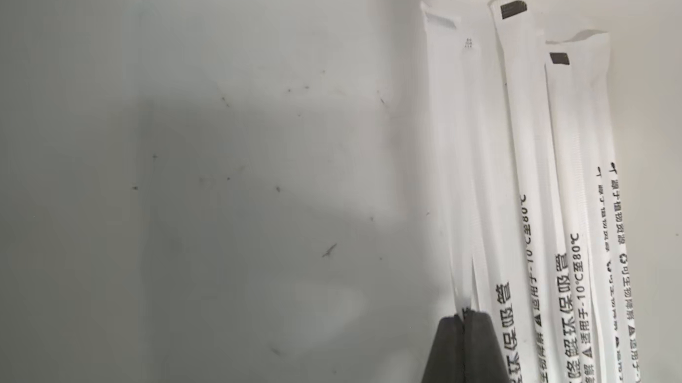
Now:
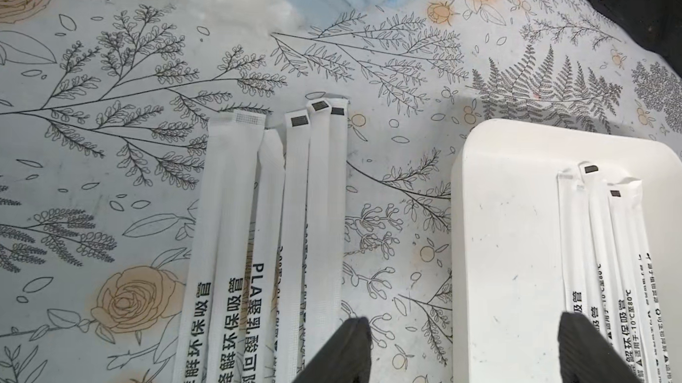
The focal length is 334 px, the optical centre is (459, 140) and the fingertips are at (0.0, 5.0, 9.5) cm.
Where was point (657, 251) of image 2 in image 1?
[628, 152]
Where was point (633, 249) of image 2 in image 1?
[589, 159]
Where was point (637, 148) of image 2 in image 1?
out of view
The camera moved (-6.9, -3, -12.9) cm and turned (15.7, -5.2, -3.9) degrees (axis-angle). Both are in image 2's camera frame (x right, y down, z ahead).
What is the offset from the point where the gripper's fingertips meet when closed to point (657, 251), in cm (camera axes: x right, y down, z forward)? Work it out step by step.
In image 1: (628, 152)
Lens distortion: small, but non-square pixels can throw off triangulation
Estimated depth ~ 26.1 cm
Right of the camera ~ 15.5 cm
Down from the camera ~ 8.1 cm
Offset = (right, down, depth) - fingertips = (15.5, 8.1, 26.1) - (0.0, 5.0, 9.5) = (15.5, 3.1, 16.6) cm
Between the fingers? no
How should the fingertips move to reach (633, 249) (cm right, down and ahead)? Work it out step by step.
In image 1: (589, 159)
Lens distortion: small, but non-square pixels can throw off triangulation
Estimated depth ~ 25.6 cm
Right of the camera ~ 13.4 cm
Down from the camera ~ 7.8 cm
Offset = (right, down, depth) - fingertips = (13.4, 7.8, 25.6) - (0.0, 5.0, 9.5) = (13.4, 2.8, 16.1) cm
Between the fingers? no
